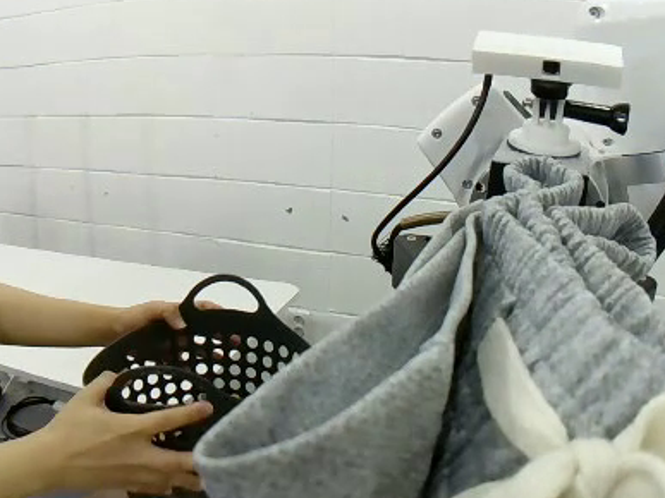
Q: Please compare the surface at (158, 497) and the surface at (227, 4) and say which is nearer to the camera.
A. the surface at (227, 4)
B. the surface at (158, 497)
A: B.
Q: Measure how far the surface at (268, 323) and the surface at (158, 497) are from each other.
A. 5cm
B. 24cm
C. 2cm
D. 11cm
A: B.
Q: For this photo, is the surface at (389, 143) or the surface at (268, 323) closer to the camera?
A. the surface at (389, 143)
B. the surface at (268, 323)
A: B.
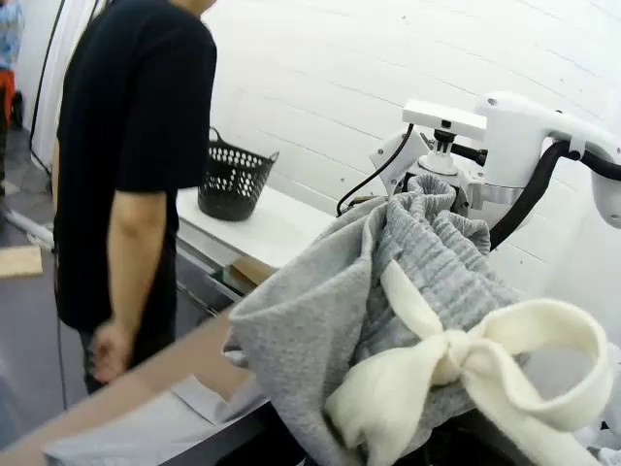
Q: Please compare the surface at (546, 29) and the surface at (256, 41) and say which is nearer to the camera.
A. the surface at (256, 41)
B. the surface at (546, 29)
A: B.
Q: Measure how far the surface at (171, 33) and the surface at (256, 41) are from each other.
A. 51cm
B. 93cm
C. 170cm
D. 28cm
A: C.
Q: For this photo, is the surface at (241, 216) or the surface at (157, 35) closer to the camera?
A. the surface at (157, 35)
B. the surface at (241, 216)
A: A.
